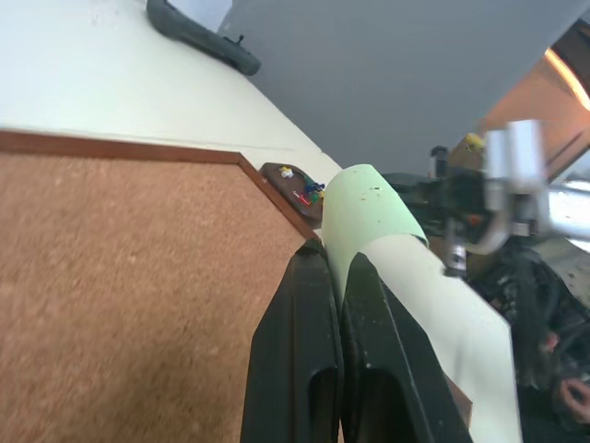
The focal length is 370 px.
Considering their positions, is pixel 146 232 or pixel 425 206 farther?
pixel 425 206

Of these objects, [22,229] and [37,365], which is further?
[22,229]

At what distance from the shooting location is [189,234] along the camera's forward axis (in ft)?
0.733

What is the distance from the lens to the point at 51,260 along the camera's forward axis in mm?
155

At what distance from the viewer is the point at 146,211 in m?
0.216

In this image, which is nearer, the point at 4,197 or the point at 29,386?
the point at 29,386

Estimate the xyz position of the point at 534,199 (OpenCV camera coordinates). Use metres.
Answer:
(0.145, -0.015, 0.217)

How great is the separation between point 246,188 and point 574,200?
236 millimetres

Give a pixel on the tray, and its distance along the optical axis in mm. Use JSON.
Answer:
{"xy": [284, 185], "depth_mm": 376}

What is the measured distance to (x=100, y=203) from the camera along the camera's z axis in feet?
0.654

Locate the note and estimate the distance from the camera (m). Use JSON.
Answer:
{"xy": [365, 205], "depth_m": 0.101}

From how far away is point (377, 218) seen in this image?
0.099m

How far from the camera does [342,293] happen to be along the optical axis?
0.082 meters

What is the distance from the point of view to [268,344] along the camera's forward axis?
0.207 ft

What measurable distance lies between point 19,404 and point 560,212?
0.275 meters

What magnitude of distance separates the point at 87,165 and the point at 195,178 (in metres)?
0.081

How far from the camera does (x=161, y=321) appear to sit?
16.5 cm

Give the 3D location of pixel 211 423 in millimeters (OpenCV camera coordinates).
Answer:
(-33, 79, 143)
